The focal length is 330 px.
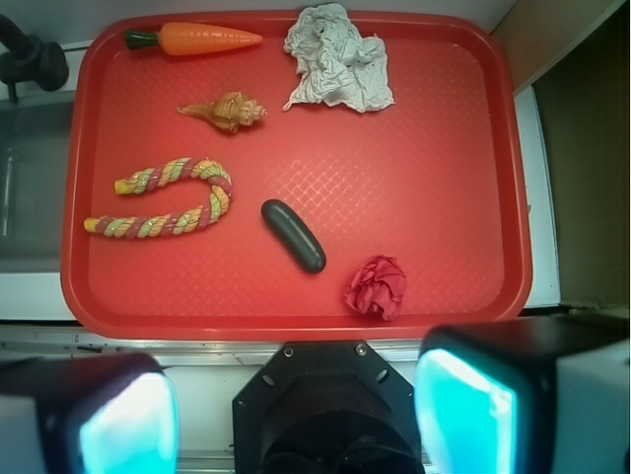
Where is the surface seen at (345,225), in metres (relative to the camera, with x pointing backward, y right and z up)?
(-0.274, 0.039, 0.014)

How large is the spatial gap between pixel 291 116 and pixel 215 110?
0.065m

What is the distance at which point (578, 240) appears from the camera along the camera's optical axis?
25.8 centimetres

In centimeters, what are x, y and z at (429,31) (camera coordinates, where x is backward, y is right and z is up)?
(-28.5, 11.9, 19.3)

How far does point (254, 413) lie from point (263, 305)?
3.23 inches

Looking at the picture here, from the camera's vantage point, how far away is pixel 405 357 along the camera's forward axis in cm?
26.3

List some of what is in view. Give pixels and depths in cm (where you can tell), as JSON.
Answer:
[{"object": "dark green capsule", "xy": [295, 235], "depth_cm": 25.8}, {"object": "tan seashell", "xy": [225, 112], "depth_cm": 26.7}, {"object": "tray", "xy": [445, 178], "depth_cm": 27.9}, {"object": "multicolored rope", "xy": [172, 226]}]

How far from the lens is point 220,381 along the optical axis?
10.39 inches

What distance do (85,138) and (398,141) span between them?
10.75 inches

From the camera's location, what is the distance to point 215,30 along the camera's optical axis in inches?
10.88

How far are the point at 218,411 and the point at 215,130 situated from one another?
23.6cm

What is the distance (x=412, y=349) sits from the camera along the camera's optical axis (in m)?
0.264

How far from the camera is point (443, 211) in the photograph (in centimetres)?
27.6

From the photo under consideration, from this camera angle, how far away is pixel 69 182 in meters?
0.264

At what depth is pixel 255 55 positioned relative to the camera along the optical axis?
28.5 centimetres
